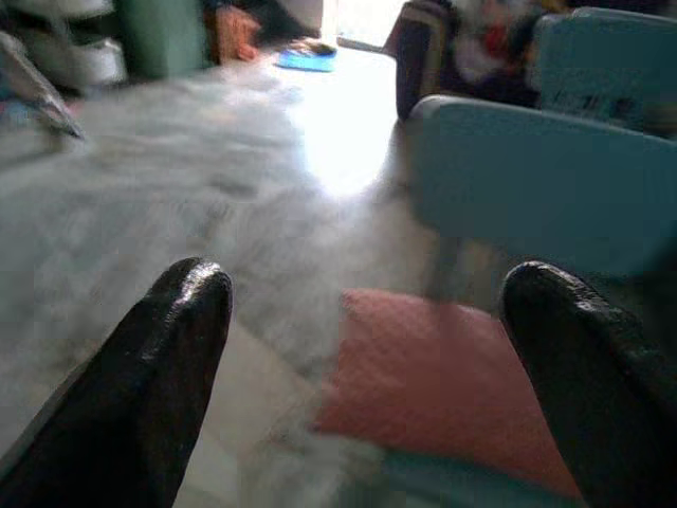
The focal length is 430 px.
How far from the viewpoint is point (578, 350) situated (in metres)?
0.076

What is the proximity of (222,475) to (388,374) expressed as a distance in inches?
18.77

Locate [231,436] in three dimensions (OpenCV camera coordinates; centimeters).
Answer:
(-23.7, 38.0, 89.8)

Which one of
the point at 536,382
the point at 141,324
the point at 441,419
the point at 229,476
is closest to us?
the point at 141,324

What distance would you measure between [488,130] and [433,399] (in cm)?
36.7

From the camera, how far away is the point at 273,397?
0.968m

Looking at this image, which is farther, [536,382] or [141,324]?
[536,382]

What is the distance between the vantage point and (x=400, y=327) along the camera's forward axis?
64.8 centimetres

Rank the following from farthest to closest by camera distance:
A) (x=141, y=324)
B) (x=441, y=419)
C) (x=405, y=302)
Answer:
(x=405, y=302)
(x=441, y=419)
(x=141, y=324)

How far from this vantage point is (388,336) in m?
0.637

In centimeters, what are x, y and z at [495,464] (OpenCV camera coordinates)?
(18.6, 25.8, 53.0)

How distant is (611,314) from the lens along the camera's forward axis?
76 millimetres

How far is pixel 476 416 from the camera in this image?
54.9 cm

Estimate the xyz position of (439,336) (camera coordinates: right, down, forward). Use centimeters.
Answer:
(14.0, 12.0, 63.5)

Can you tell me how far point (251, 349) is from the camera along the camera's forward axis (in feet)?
3.470

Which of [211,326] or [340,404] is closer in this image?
[211,326]

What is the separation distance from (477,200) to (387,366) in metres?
0.271

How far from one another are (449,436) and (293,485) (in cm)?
44.1

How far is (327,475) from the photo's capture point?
2.822 ft

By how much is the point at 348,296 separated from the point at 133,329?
0.664 m

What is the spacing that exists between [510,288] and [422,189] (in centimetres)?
55.5

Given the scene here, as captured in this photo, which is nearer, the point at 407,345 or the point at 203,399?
the point at 203,399

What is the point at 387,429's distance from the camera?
1.819 ft
